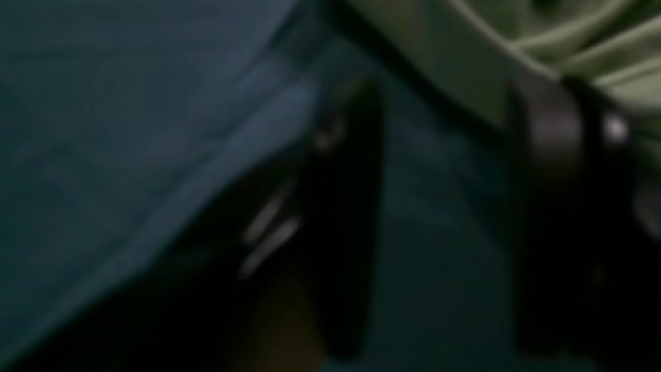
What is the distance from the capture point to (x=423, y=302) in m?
0.224

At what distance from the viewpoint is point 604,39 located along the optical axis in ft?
0.715

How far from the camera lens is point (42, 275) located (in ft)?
0.792

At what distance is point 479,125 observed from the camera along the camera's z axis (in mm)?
233

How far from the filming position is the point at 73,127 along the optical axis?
250 millimetres

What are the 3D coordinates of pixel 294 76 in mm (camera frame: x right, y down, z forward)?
(-12, -40, 245)

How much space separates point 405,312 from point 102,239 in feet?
0.345

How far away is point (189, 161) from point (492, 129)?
0.351ft

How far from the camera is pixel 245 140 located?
0.794 feet

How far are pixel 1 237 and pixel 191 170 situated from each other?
0.065m

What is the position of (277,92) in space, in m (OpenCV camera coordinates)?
(-0.018, -0.034, 0.244)

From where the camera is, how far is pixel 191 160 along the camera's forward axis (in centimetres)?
24.3

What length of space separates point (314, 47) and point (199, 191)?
0.065 m

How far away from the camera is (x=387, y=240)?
0.229 m

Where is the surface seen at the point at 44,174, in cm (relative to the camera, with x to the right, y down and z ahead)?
(-9.5, -0.4, 24.8)

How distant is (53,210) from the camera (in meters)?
0.245
